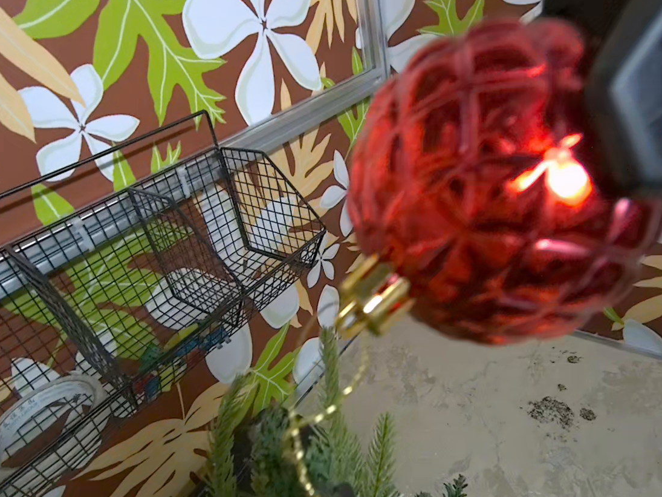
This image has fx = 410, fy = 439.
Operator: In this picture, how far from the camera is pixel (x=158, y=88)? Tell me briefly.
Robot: 44.1 cm.
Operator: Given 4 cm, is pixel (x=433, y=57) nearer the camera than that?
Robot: no
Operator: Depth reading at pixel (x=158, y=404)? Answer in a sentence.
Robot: I'd say 50.1 cm.
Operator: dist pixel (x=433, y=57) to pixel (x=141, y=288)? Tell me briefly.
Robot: Roughly 46.0 cm.
